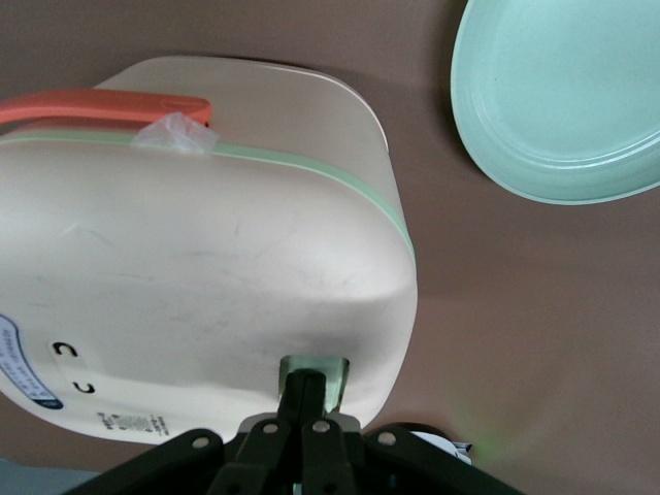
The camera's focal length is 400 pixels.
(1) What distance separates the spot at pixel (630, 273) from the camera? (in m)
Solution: Roughly 0.352 meters
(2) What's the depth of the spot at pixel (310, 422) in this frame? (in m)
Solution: Roughly 0.111 meters
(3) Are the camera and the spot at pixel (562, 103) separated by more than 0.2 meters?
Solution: Yep
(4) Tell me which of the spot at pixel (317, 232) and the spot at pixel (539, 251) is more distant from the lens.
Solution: The spot at pixel (539, 251)
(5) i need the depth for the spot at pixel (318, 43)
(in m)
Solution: Roughly 0.247 meters
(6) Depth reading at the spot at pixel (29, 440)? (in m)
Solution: Roughly 0.599 meters
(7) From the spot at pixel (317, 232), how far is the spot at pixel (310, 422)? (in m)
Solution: Roughly 0.055 meters
